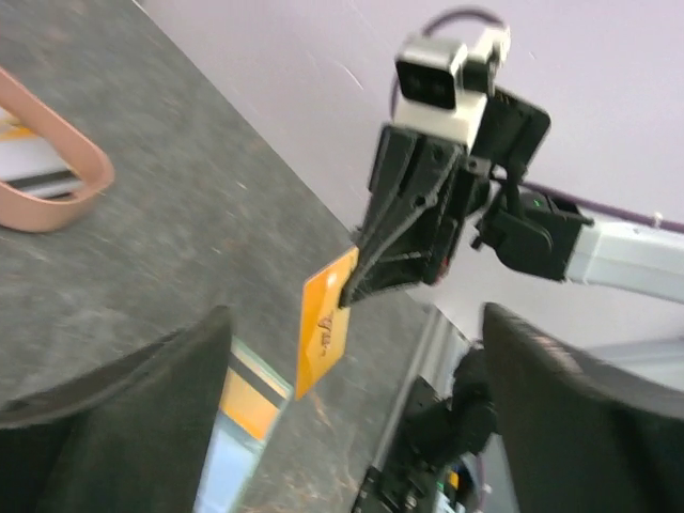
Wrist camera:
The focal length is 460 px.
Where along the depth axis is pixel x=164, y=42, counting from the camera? 73.5 cm
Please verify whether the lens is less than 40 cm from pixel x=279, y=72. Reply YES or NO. NO
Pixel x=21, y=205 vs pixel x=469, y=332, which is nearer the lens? Pixel x=21, y=205
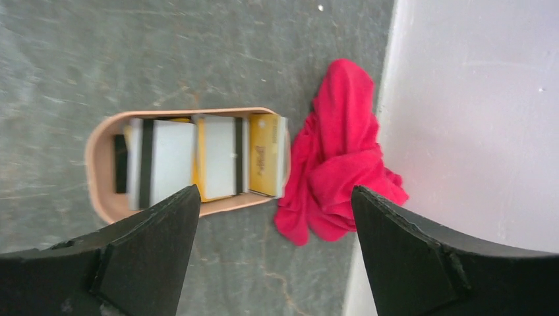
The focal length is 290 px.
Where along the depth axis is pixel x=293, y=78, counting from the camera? 36.6 cm
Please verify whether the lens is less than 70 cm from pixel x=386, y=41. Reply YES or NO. YES
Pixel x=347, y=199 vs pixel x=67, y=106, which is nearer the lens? Pixel x=67, y=106
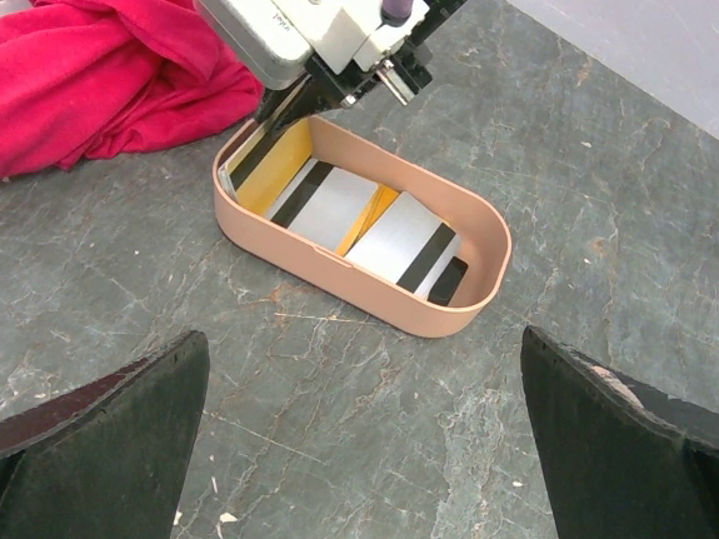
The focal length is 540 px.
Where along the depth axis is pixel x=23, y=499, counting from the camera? 6.9 cm
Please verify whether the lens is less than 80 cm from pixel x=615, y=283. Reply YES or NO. YES
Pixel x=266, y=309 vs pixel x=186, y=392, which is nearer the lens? Pixel x=186, y=392
